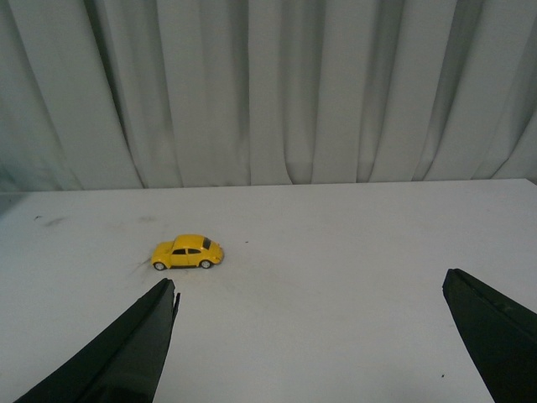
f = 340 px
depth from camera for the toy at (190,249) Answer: 455 millimeters.
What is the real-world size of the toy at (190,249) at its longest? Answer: 99 millimeters.
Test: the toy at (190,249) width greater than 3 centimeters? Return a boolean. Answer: True
